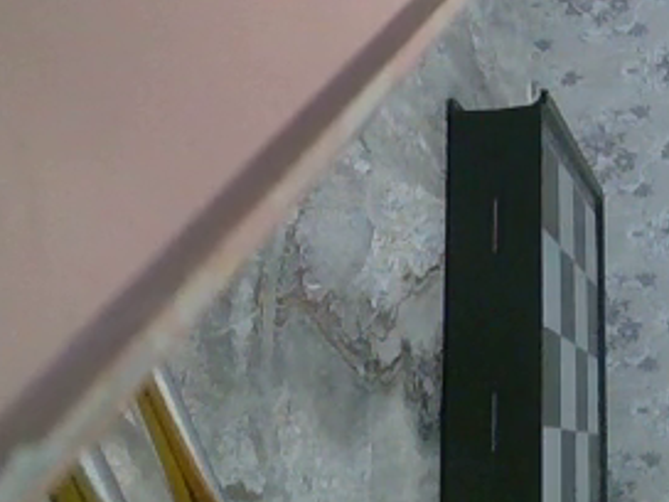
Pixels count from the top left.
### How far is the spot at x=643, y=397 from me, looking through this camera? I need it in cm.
64.1 cm

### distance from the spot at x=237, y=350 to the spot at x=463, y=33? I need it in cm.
26.8 cm

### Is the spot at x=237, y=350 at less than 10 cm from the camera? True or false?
False

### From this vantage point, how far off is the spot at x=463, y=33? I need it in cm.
45.8 cm

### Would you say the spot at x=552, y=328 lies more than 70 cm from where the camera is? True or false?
False

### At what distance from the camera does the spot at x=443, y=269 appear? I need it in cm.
40.9 cm

